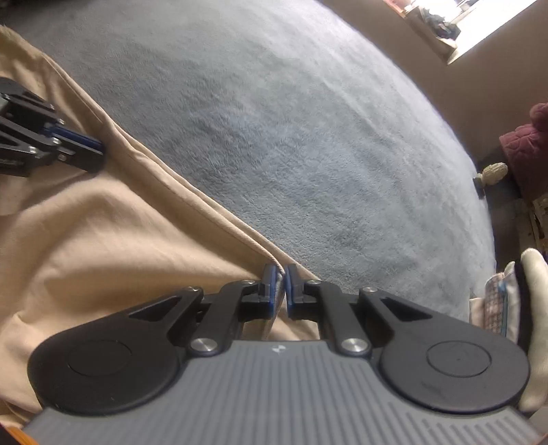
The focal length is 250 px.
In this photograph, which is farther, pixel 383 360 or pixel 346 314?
pixel 346 314

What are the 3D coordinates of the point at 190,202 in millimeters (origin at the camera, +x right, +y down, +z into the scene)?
(-59, -19, 162)

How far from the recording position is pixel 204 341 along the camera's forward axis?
62 millimetres

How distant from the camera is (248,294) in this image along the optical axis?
0.103 metres

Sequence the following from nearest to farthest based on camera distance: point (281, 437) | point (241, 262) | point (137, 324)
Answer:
point (281, 437), point (137, 324), point (241, 262)

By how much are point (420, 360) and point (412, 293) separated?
0.336 meters

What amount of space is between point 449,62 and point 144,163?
58.78 inches

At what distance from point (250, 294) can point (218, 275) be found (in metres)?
0.065

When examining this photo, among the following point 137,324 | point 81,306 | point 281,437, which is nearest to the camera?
point 281,437

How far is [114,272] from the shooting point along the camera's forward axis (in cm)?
12.9

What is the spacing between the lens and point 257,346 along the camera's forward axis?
2.46 inches

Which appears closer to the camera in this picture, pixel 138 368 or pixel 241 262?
pixel 138 368

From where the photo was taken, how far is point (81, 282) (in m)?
0.117

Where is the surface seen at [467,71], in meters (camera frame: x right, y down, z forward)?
(0.991, -0.843, 0.871)

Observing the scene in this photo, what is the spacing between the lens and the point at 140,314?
0.240 feet

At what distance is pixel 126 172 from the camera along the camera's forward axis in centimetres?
15.2

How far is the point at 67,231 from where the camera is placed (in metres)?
0.119

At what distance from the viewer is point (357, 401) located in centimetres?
4.3

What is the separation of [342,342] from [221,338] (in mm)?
33

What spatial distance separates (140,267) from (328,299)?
113mm

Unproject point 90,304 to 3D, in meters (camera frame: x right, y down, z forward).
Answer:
(-0.118, 0.046, 0.122)

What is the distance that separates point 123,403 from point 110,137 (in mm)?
175

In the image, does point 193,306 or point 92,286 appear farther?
point 92,286
